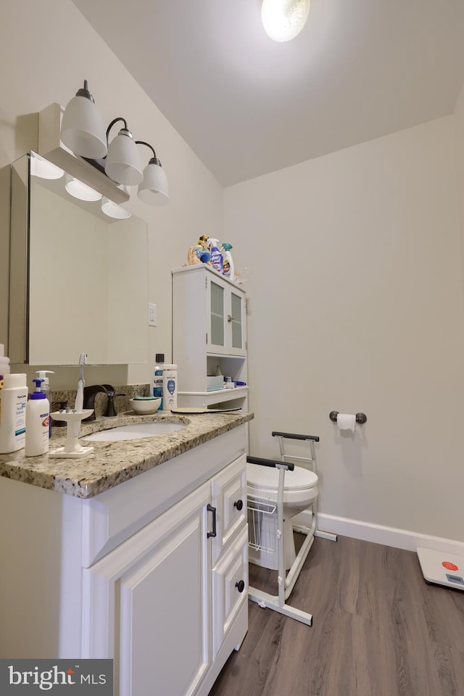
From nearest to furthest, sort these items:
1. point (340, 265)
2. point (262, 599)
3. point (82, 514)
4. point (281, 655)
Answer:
point (82, 514), point (281, 655), point (262, 599), point (340, 265)

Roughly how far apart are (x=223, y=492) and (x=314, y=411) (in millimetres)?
1196

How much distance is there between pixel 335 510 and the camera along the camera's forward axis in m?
1.92

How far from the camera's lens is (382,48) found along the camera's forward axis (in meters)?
1.37

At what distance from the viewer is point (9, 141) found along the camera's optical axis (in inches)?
37.2

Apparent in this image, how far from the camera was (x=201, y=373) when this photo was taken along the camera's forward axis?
1.61 meters

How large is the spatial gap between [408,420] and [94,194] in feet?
6.79

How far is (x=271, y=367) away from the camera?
2158 millimetres

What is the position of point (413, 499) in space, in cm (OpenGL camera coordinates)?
(110, -92, -175)

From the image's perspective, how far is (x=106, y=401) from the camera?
1.23m

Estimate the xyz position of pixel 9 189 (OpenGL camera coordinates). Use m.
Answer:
(-0.72, 0.51, -0.94)

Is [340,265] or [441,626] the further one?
[340,265]

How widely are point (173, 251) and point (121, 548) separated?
5.01ft

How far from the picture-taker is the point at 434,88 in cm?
158

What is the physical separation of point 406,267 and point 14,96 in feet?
6.70

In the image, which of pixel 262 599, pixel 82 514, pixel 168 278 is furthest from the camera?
pixel 168 278

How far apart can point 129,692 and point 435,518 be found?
1.83 m

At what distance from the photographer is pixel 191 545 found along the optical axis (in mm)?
804

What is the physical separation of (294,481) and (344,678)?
695mm

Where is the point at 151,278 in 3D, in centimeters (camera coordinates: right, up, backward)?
(-44, 37, -157)

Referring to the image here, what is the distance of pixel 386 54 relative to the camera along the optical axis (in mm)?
1396

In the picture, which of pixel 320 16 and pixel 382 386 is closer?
pixel 320 16
